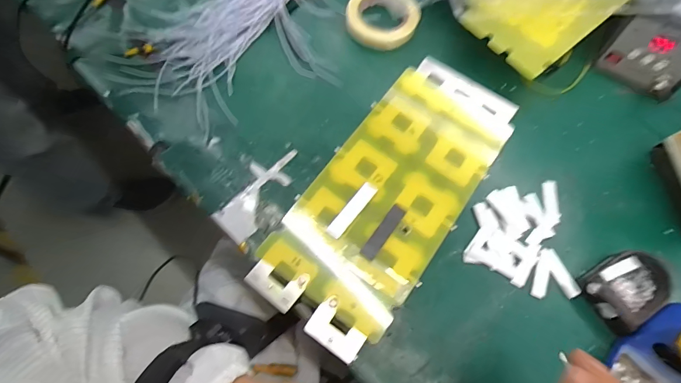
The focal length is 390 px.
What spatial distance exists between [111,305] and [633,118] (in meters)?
0.742

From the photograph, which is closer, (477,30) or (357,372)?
(357,372)

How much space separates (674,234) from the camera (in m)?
0.534

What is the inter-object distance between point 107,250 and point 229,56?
86.9 centimetres

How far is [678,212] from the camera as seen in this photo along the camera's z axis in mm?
541

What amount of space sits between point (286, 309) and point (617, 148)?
547 millimetres

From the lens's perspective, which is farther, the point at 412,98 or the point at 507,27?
the point at 507,27

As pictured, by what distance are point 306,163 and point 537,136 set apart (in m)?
0.347

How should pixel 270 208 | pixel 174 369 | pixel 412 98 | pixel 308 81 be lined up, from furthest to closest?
pixel 308 81
pixel 270 208
pixel 412 98
pixel 174 369

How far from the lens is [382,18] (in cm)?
63.0

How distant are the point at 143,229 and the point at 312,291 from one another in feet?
3.416

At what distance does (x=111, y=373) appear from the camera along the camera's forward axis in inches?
11.66

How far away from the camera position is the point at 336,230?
1.240ft

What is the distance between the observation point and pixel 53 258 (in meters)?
1.079

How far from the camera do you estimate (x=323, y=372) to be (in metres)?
0.577

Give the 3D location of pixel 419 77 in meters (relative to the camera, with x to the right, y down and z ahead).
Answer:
(0.091, -0.131, 0.451)

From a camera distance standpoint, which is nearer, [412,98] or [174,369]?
[174,369]

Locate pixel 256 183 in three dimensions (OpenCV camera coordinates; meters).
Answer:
(-0.117, -0.012, 0.540)

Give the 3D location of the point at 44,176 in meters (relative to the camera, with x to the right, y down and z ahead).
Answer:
(-0.749, -0.038, 0.975)

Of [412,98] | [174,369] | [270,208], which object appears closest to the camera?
[174,369]

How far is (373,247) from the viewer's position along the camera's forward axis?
1.225 ft

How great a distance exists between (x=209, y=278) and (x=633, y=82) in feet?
2.480

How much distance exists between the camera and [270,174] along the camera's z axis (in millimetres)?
544
